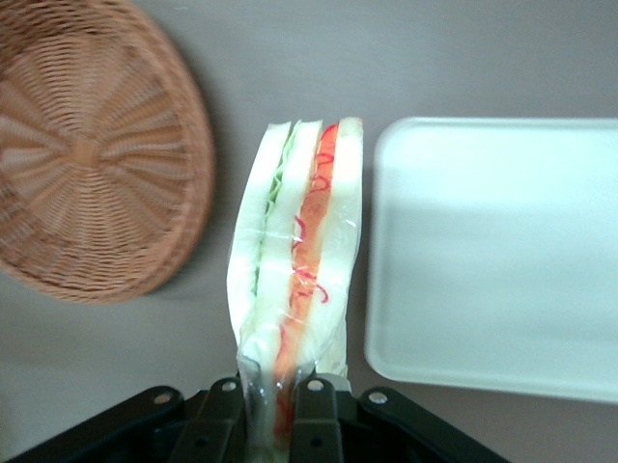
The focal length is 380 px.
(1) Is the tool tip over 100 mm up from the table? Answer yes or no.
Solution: yes
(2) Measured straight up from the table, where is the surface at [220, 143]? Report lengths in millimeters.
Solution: Its height is 0 mm.
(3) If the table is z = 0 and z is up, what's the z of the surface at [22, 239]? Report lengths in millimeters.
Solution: Its height is 29 mm.
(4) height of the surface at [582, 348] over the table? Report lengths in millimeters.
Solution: Its height is 0 mm.
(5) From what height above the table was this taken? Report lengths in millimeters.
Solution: The camera is at 361 mm.
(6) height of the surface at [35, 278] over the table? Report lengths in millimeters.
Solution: It's 50 mm up.
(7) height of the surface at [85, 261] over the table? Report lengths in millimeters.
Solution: Its height is 21 mm.
